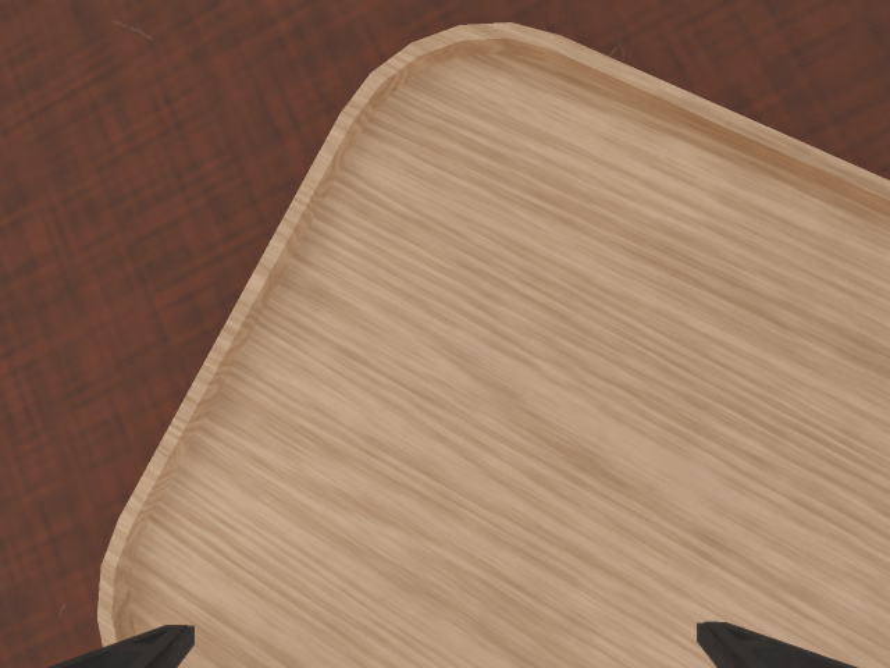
<question>How far ahead of the fingertips, along the gripper's axis, is the tray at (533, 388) (m)?</question>
<answer>About 0.056 m</answer>
<question>Is the pointing axis of your fingers within 0.028 m of the tray?</question>
<answer>No</answer>
<question>Estimate the left/right move needed to align the gripper with the surface at (17, 503). Measure in m.</question>
<answer>Left 0.139 m</answer>
<question>How far is it, along the gripper's heading, from the fingertips to the surface at (285, 333) (m)?</question>
<answer>About 0.071 m</answer>
<question>How far off is the surface at (879, 386) from the hand's fingertips (m)?</question>
<answer>About 0.129 m</answer>
<question>How much further along its pointing direction must the tool tip go to reach the level of the surface at (17, 503) (m)?</question>
<answer>About 0.084 m</answer>
